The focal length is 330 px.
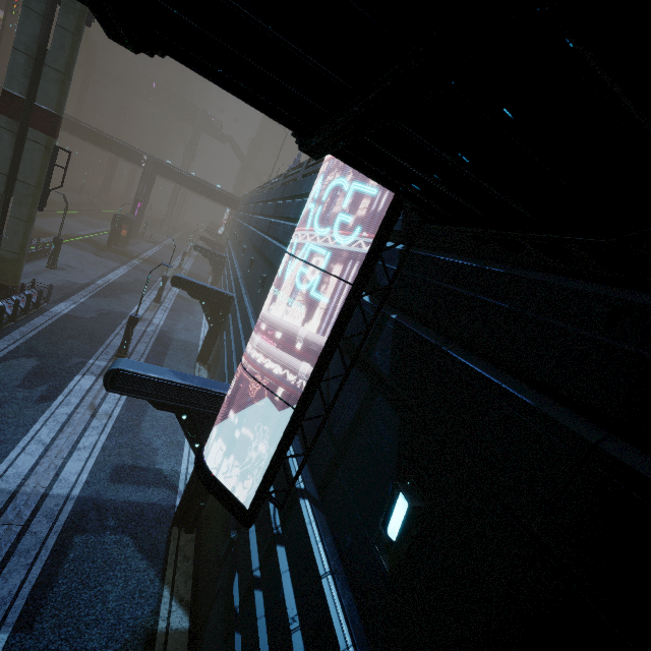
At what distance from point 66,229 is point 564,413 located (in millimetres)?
54437

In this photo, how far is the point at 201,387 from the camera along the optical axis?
8672 mm

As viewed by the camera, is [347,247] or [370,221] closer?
[370,221]

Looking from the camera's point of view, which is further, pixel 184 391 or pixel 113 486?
pixel 113 486

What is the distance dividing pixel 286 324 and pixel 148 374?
3.87 meters

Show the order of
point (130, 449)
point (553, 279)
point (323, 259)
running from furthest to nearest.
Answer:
point (130, 449) → point (323, 259) → point (553, 279)

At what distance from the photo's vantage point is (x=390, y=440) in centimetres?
402

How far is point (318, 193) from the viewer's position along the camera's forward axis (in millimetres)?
10344

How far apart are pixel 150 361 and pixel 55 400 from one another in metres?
5.79

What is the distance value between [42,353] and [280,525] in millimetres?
15791

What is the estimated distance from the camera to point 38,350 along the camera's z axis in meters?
15.2

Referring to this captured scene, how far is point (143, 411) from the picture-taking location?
14406 millimetres

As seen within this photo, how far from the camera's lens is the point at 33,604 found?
7.11 meters

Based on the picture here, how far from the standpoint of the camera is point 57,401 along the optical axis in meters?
12.8

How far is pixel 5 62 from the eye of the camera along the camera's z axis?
190 feet

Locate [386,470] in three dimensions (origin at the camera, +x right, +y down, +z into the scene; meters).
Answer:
(0.73, 1.74, 3.92)

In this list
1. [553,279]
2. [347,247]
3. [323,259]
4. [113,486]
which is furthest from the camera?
[113,486]

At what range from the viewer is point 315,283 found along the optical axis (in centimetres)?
756

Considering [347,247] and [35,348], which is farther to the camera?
[35,348]

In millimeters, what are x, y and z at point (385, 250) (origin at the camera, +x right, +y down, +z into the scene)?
(861, -1081, 4707)

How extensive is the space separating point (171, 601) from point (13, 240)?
18.5 m

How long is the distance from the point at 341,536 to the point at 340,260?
189 inches

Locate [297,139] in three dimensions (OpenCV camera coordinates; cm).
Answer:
(-24, -159, 279)
